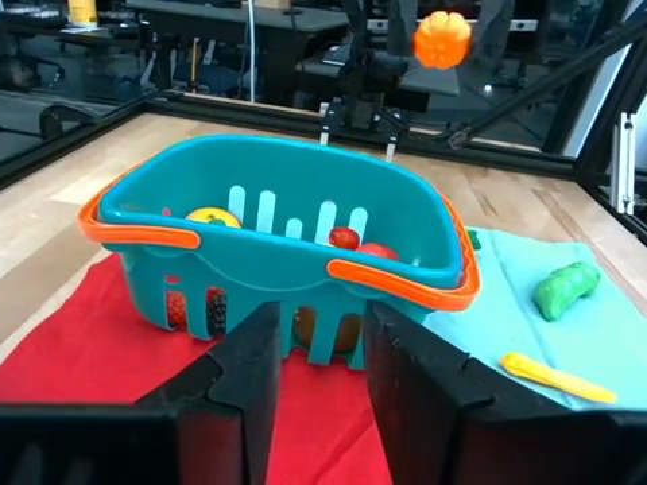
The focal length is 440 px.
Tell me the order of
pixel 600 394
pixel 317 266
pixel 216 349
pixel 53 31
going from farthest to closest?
1. pixel 53 31
2. pixel 600 394
3. pixel 317 266
4. pixel 216 349

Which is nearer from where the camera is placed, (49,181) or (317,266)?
(317,266)

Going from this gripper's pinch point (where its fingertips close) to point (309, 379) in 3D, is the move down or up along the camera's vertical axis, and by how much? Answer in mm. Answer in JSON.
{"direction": "down", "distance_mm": 67}

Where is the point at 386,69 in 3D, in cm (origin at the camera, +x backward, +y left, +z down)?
(-66.5, -9.2, -25.9)

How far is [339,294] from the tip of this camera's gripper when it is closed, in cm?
12.9

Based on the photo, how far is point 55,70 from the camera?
3.363 metres

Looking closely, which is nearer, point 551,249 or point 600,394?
point 600,394

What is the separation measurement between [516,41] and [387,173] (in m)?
0.249

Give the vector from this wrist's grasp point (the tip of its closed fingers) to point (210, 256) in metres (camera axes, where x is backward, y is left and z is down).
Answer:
(-0.119, 0.061, -0.013)

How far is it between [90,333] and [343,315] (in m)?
0.168

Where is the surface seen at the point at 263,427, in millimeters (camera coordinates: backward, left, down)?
(-75, 11, 32)

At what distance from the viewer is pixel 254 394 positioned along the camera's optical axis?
0.207 ft

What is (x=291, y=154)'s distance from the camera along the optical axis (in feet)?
1.183

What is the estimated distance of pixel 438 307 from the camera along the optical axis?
0.230 meters

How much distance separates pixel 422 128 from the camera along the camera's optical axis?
0.805 metres

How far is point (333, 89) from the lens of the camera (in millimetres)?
1008

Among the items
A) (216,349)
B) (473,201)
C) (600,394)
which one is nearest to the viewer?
(216,349)

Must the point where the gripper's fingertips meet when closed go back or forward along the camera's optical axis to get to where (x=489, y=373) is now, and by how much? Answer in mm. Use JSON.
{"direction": "back", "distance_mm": 39}

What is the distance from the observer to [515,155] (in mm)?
761

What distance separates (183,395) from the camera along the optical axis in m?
0.059

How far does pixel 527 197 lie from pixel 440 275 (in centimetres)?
47.6

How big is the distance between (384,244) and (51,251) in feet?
0.925

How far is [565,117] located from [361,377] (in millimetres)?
3799

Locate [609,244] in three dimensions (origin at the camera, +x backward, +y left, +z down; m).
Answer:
(-0.544, -0.337, 0.003)

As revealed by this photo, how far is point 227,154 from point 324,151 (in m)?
0.081

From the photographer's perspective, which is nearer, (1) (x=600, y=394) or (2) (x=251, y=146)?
(1) (x=600, y=394)

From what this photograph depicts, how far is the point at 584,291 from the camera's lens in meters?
0.405
